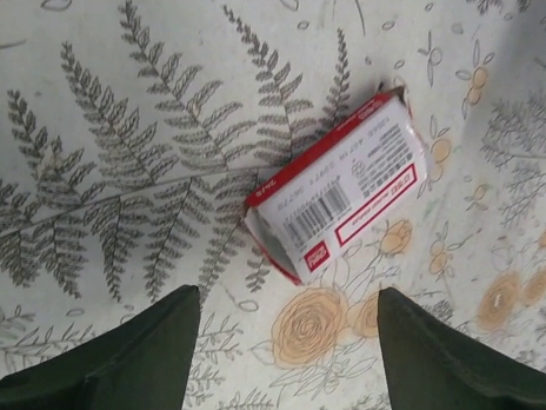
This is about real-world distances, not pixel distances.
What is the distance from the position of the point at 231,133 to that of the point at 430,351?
0.10 meters

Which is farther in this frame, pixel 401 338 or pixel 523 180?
pixel 523 180

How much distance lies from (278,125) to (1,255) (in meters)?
0.09

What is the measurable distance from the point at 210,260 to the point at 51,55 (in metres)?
0.08

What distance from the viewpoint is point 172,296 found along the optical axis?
0.13m

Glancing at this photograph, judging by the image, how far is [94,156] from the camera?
13.4 centimetres

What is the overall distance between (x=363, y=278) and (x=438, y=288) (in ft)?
0.19

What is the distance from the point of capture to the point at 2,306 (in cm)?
13.4

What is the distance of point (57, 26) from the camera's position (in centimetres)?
12.1

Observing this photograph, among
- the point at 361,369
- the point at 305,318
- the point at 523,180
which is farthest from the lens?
the point at 523,180

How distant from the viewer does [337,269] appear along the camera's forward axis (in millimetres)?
196

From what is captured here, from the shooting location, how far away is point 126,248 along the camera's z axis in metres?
0.15

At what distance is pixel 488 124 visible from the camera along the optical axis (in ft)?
0.71

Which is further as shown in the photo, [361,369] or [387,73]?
[361,369]

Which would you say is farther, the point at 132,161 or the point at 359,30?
the point at 359,30

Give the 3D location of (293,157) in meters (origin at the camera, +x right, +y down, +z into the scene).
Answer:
(0.008, -0.017, 0.168)

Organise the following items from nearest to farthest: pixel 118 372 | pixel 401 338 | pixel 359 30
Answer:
pixel 118 372 → pixel 401 338 → pixel 359 30

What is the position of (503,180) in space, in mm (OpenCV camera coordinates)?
(122, -13, 237)

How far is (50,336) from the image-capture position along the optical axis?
14.3 cm

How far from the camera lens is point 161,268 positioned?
0.508ft

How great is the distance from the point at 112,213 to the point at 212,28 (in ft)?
0.21

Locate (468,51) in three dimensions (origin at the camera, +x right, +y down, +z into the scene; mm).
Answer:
(84, -66, 195)
